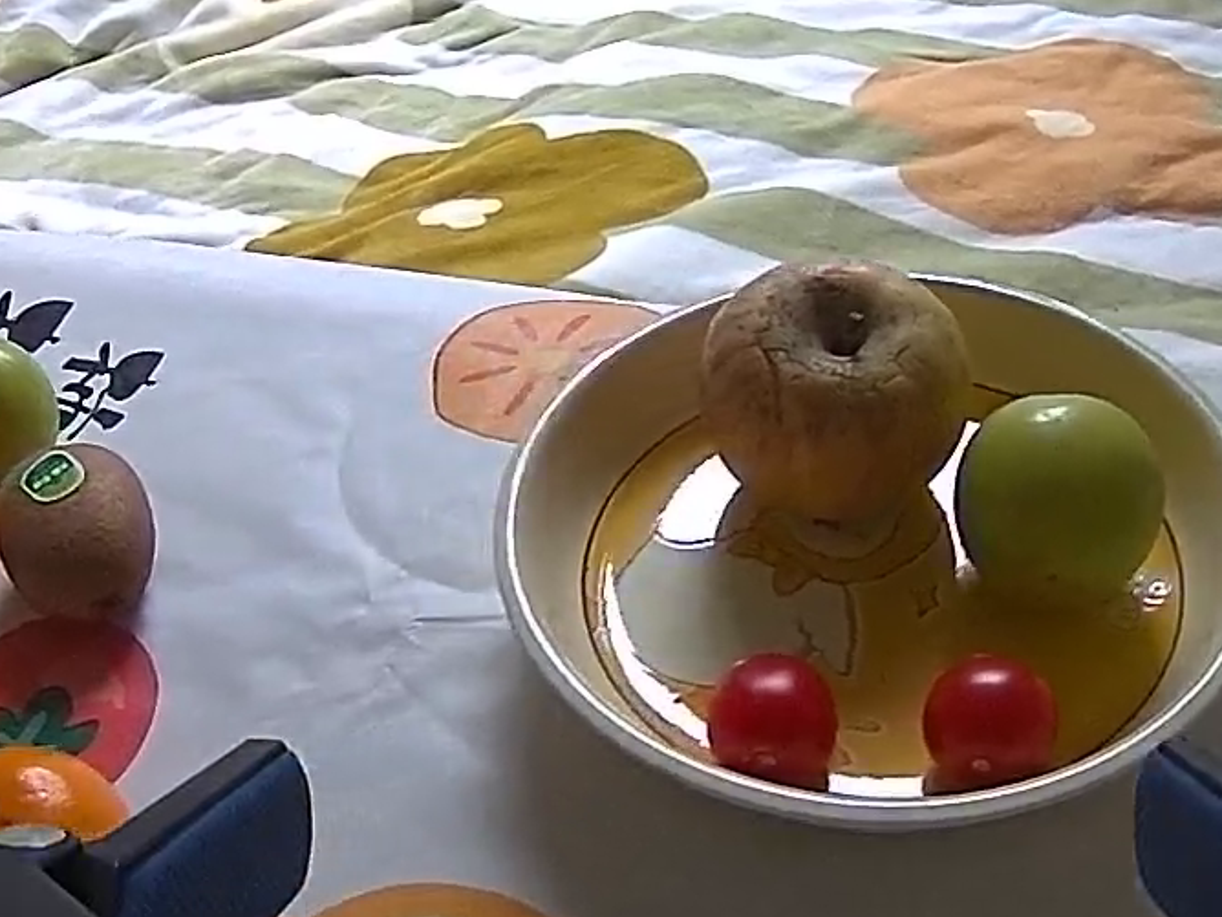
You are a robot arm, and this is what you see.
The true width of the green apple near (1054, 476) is 52 mm.
